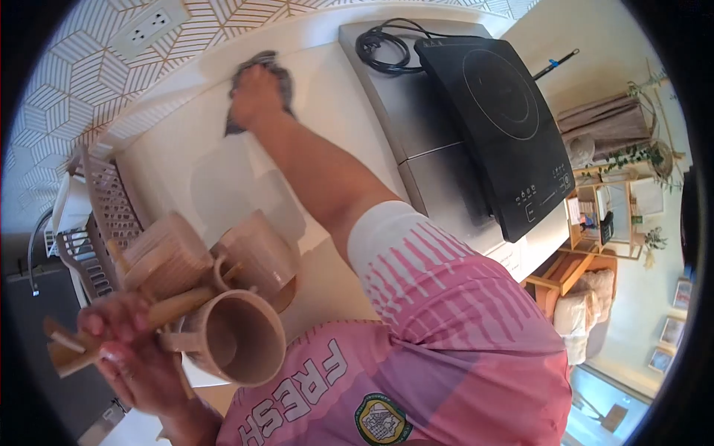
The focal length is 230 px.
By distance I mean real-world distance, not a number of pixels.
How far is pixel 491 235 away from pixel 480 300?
29.1cm

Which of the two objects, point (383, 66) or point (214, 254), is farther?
point (383, 66)

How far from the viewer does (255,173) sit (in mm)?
351

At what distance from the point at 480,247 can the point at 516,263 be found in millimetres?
95

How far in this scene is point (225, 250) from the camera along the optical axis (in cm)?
22.3

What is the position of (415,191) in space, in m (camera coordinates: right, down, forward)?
(0.103, -0.051, 0.348)

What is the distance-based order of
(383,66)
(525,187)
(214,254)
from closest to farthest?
(214,254) → (525,187) → (383,66)

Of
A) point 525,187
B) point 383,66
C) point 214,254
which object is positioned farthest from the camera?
point 383,66

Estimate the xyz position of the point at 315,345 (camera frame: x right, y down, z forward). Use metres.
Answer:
(-0.040, 0.136, 0.229)

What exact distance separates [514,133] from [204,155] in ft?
1.759

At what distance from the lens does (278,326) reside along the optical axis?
0.661 feet

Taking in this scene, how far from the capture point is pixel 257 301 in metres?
0.198

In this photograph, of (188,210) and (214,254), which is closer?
(214,254)

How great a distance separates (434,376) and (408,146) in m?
0.317

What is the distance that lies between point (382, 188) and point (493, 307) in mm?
178

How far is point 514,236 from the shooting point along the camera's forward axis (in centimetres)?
29.1

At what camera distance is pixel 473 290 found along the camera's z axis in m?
0.138

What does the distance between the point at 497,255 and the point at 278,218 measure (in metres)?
0.396

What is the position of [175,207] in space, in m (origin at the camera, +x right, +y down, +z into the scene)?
(-0.329, -0.030, 0.337)

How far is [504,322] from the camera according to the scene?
4.45 inches

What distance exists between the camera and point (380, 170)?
383 mm

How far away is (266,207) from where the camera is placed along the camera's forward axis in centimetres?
35.5
